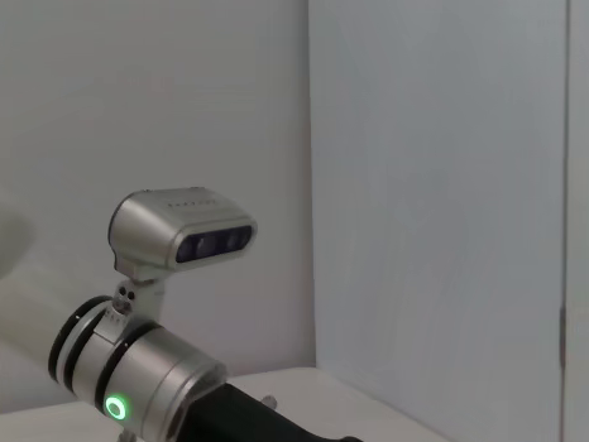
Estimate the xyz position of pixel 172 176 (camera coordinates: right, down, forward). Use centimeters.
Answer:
(-13.1, -4.8, 81.4)

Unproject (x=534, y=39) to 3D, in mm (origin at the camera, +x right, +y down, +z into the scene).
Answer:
(185, -140, 604)

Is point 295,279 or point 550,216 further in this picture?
point 295,279

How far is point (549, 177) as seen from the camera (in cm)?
59.8

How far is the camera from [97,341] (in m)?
0.426

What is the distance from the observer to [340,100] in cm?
83.1

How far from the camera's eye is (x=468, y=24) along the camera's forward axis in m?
0.664

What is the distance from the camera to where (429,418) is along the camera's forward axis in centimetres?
73.9

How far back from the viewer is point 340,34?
0.822m

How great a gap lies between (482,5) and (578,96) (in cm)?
12.9

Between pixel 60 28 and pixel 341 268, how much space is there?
0.386m

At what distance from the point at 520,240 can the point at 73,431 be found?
442 millimetres

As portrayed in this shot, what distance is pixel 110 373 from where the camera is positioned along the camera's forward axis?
1.383 ft

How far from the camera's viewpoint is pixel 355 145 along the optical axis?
32.02 inches

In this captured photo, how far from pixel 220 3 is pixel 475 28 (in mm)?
290

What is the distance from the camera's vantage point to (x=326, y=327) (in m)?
0.888

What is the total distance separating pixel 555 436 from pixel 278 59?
48.1 centimetres

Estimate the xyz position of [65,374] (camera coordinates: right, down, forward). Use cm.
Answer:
(-12.9, 8.6, 42.8)

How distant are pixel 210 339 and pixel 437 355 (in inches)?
10.45

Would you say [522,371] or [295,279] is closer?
[522,371]
